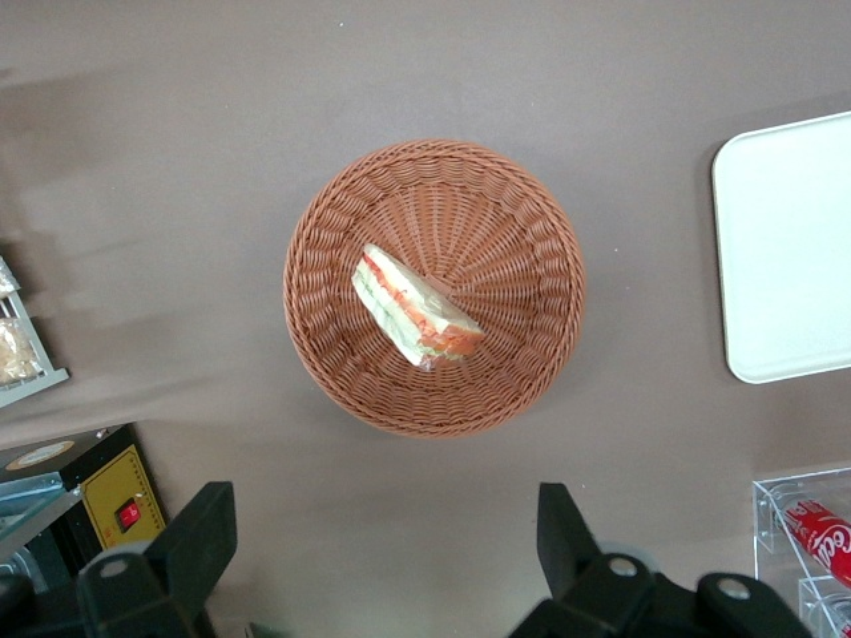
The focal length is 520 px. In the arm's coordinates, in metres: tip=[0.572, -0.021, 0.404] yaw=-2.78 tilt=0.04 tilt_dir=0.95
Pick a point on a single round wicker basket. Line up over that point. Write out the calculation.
Single round wicker basket: pixel (532, 214)
Going straight down, the gripper lands at: (422, 326)
Gap right in the image ≈ 0.105 m
Gap up in the image ≈ 0.093 m
Image right, in the arm's axes = (cos(yaw), sin(yaw)) = (cos(-2.78), sin(-2.78)) = (-0.935, -0.354)
Image up, in the arm's axes = (-sin(yaw), cos(yaw)) = (0.354, -0.935)
Move = gap right × image right + gap up × image up = 0.105 × (-0.935, -0.354) + 0.093 × (0.354, -0.935) = (-0.065, -0.124) m
Goal = tip + move = (0.572, -0.021) + (-0.065, -0.124) = (0.507, -0.145) m
Distance to move = √((-0.065)² + (-0.124)²) = 0.140 m
Lined up to begin with (within 0.02 m)? 0.140 ≥ 0.02, so no
